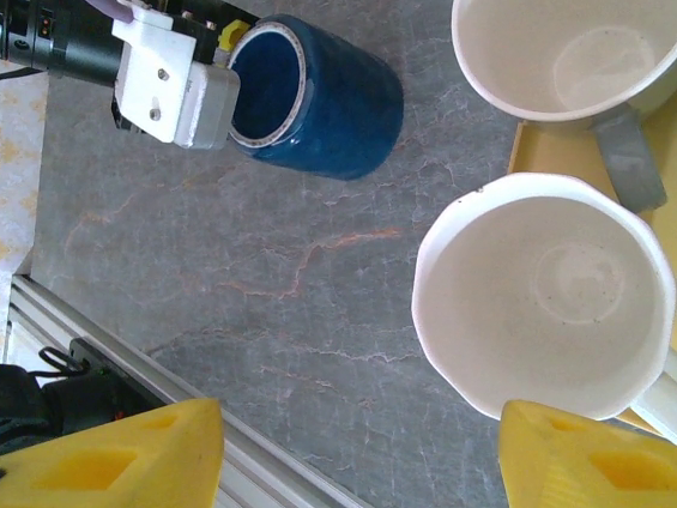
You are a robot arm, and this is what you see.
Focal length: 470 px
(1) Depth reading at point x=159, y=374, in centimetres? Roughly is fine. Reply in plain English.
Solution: Point x=159, y=374 is at a depth of 49 cm.
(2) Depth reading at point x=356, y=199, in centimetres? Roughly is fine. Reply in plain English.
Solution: Point x=356, y=199 is at a depth of 33 cm.
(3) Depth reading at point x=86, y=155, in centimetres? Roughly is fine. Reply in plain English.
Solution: Point x=86, y=155 is at a depth of 57 cm.
